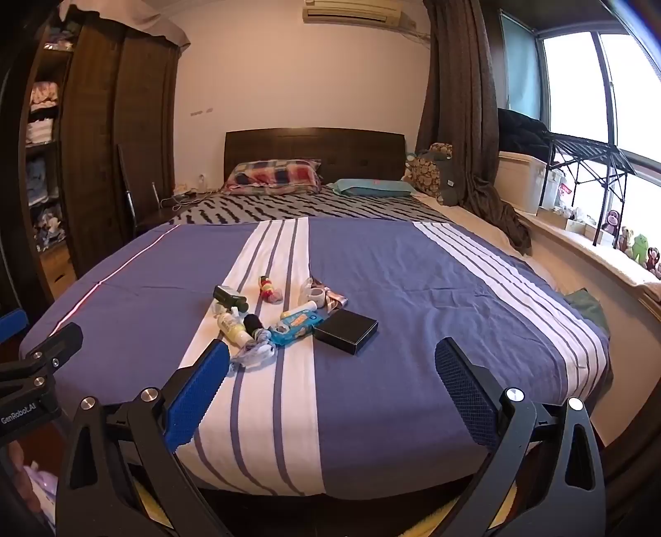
camera to the surface at x=241, y=136 distance pls
Tell me briefly.
=> Maybe 69.8 inches.
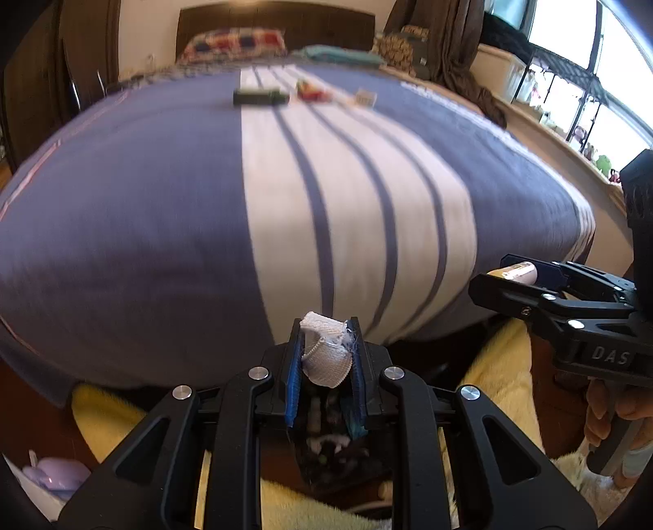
camera to the surface at x=292, y=124 distance pls
Tell me briefly.
=> Maybe 9.7 inches.
